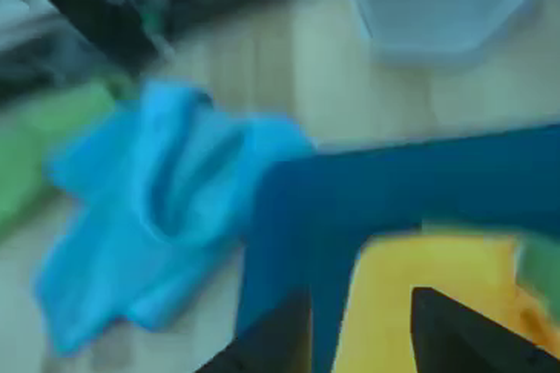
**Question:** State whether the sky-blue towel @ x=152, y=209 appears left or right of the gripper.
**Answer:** Left.

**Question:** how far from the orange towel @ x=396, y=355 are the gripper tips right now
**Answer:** 4.4in.

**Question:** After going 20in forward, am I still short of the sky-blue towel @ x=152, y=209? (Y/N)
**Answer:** N.

